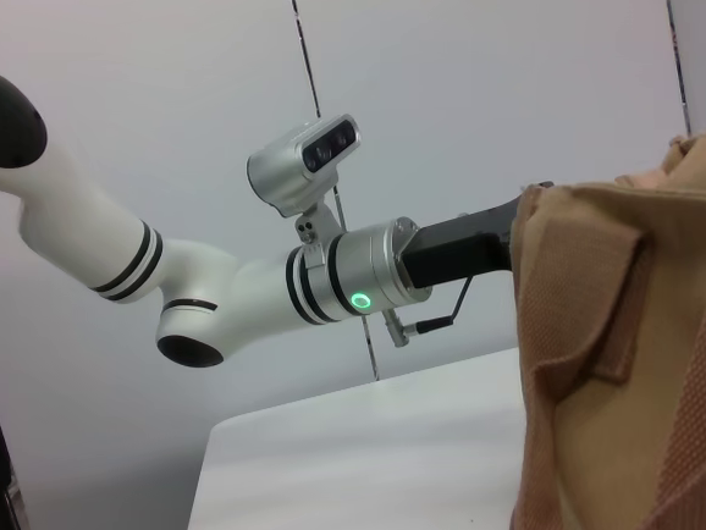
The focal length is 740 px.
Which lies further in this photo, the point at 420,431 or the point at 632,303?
the point at 420,431

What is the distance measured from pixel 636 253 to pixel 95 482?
72.6 cm

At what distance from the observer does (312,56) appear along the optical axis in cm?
82.4

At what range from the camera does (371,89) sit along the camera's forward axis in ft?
2.734

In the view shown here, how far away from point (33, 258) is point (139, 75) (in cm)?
23.2

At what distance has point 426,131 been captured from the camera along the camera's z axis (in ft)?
2.768

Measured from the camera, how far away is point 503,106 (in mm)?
846

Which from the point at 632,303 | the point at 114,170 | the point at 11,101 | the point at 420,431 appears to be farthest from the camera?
the point at 114,170

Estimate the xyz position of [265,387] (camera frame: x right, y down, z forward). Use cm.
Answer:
(-10.2, 14.3, 86.2)

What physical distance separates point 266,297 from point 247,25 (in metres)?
0.386

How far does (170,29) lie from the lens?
0.806 metres

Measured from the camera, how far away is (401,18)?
82.4 cm

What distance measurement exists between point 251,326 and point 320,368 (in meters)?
0.304

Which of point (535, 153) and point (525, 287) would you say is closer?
point (525, 287)

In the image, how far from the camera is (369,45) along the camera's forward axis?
82.6 centimetres

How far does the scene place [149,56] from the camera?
2.652 feet

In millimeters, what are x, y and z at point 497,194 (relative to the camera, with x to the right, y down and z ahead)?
(168, -81, 858)

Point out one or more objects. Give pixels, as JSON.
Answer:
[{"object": "bag", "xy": [610, 368]}]
